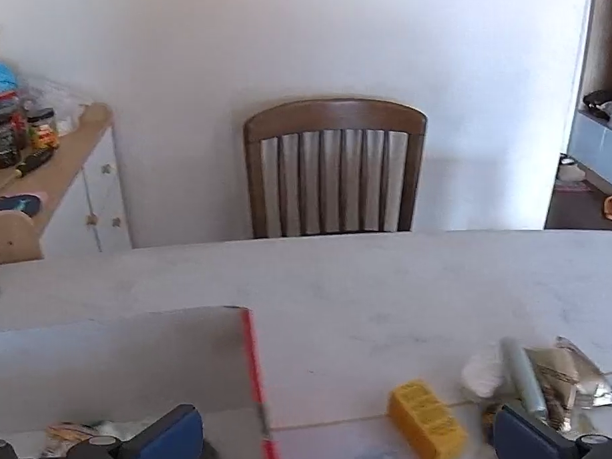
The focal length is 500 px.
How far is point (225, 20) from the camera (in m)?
1.02
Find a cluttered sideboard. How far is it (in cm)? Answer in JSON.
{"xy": [47, 172], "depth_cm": 78.7}
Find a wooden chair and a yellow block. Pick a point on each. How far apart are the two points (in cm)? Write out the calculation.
Wooden chair: pixel (335, 167), depth ≈ 124.3 cm
Yellow block: pixel (426, 422), depth ≈ 37.9 cm
Offset across the image ≈ 42.8 cm
Depth offset = 124.3 - 37.9 = 86.4 cm
Total distance = √(offset across the image² + depth offset²) = √(42.8² + 86.4²) = 96.4 cm
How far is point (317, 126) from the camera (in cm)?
114.1
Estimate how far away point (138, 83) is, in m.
1.05
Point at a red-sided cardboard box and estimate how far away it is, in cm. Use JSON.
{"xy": [88, 354], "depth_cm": 34.8}
